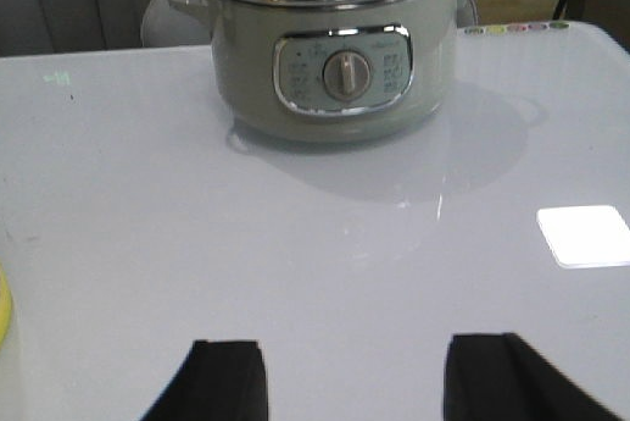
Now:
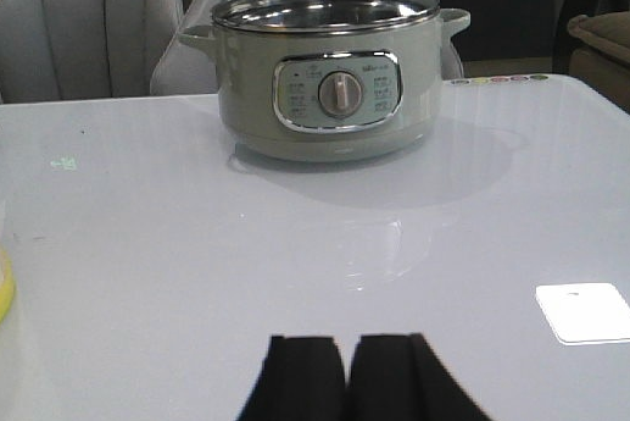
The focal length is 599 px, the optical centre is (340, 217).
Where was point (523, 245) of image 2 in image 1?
[541, 249]
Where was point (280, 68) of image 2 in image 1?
[281, 46]
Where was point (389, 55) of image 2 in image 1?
[400, 29]
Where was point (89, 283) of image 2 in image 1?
[88, 295]
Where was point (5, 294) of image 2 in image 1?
[1, 315]
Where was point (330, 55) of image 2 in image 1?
[336, 32]
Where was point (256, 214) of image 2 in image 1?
[259, 206]
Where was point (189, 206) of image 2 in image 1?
[188, 196]
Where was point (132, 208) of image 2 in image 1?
[128, 198]
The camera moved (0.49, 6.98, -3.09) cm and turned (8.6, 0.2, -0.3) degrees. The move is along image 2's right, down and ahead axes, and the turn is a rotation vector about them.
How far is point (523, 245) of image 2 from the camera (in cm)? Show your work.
Same point in image 1: (541, 249)
Lens distortion: small
Without the rotation = (541, 249) rotated by (-8.6, -0.2, 0.3) degrees = (542, 342)
Shift in y = 342 − 245 = 97 px
Pixels from centre = 342 − 217 = 125 px
Depth = (focal length × move down − pixels from centre × move ahead) / shift = (599 × 6.98 − 125 × (-3.09)) / 97 = (4181.02 − (-386.25)) / 97 = 4567.27 / 97 = 47.1 cm
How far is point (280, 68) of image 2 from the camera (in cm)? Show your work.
Same point in image 1: (281, 46)
Lens distortion: small
Without the rotation = (281, 46) rotated by (-8.6, -0.2, 0.3) degrees = (281, 140)
Shift in y = 140 − 68 = 72 px
Pixels from centre = 140 − 217 = -77 px
Depth = (focal length × move down − pixels from centre × move ahead) / shift = (599 × 6.98 − (-77) × (-3.09)) / 72 = (4181.02 − 237.93) / 72 = 3943.09 / 72 = 54.8 cm
